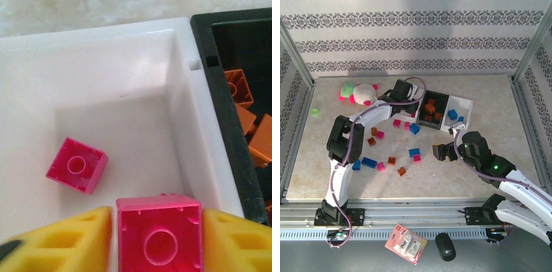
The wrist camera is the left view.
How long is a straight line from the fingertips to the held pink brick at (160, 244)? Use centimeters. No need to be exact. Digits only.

1

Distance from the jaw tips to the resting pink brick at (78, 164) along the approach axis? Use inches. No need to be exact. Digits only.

3

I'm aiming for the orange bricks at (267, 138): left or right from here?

right

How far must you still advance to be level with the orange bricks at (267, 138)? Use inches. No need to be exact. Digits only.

3

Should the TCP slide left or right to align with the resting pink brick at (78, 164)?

left

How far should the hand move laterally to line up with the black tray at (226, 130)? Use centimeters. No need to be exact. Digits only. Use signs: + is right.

4

